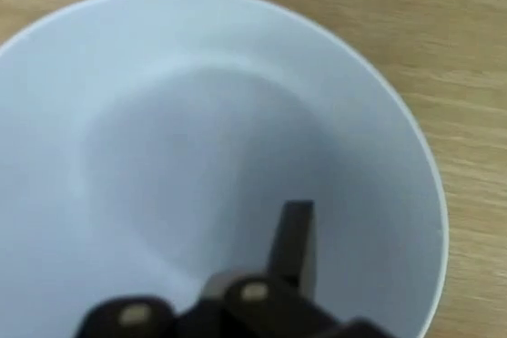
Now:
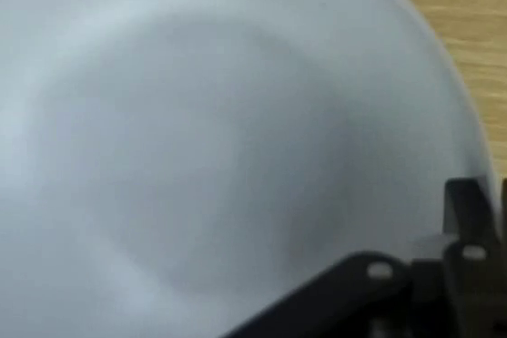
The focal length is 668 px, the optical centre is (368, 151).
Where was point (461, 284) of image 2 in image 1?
on the gripper
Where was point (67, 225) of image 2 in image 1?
[159, 272]
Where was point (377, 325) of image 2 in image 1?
on the gripper
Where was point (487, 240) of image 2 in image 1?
on the gripper
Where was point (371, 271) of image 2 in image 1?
on the gripper
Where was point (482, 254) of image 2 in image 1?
on the gripper
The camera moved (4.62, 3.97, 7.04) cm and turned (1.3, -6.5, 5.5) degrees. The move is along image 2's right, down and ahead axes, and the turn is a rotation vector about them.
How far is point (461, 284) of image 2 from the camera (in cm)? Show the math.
Match in image 1: it moves with the camera, so can't triangulate
Depth ≈ 11.5 cm
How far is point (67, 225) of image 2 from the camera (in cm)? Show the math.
Match in image 1: (159, 272)
Lens distortion: small
With the camera's turn undone = (159, 272) rotated by (-1.3, 6.5, -5.5) degrees = (252, 300)
Parallax in x = 252 - 67 = 185 px
Pixels from centre = 252 - 368 = -116 px
Depth = (focal length * move right - pixels from centre * move ahead) / parallax = (668 * 4.62 - (-116) * 7.04) / 185 = (3086.16 - (-816.64)) / 185 = 3902.8 / 185 = 21.1 cm
